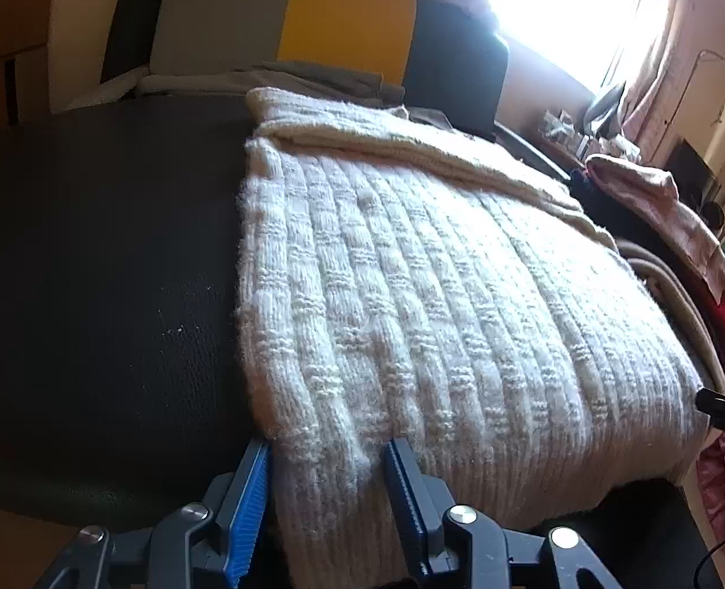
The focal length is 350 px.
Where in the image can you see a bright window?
[566,3]

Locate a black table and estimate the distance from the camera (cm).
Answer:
(61, 272), 14.1 cm

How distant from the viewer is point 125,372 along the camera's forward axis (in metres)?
0.11

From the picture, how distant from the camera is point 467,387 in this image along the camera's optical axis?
14.5 centimetres

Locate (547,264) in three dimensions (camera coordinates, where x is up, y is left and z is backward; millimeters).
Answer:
(30, -153, -263)

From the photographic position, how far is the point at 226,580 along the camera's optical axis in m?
0.05

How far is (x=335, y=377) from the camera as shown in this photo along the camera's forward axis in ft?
0.43

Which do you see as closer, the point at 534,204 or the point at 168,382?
the point at 168,382

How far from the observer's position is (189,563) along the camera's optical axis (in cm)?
5.1

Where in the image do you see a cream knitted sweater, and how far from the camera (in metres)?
[428,308], 0.174 metres

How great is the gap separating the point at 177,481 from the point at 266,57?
1.06m

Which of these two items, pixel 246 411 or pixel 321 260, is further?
pixel 321 260

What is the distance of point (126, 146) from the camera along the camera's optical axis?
27.4 centimetres

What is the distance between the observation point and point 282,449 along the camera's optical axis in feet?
0.35

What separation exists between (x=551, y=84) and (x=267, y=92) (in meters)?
1.58

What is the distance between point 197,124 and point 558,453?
44.0 centimetres

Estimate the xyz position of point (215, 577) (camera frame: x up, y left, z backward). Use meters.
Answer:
(-0.059, 0.030, -0.052)

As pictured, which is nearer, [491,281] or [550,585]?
[550,585]

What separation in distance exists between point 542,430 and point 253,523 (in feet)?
0.44

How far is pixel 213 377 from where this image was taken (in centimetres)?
12.5
